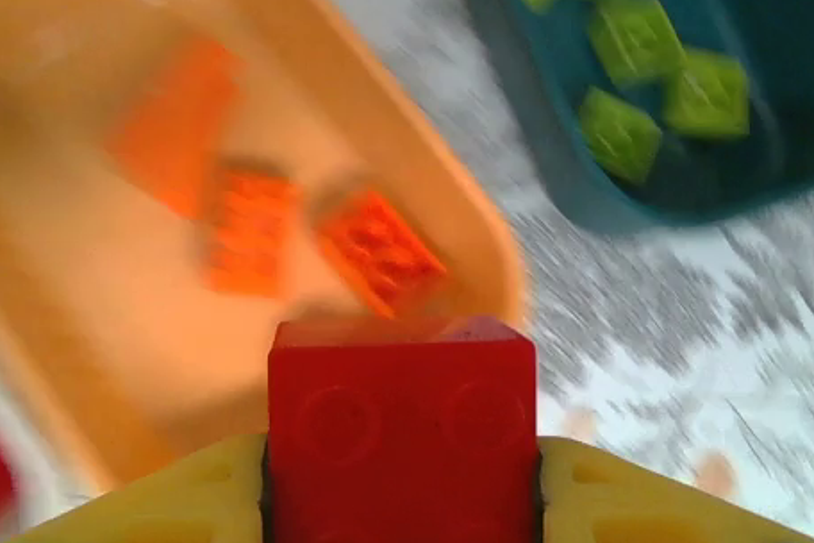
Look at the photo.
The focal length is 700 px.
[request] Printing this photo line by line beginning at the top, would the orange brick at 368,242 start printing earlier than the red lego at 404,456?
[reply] Yes
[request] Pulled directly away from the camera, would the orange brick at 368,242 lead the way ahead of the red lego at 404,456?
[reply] Yes
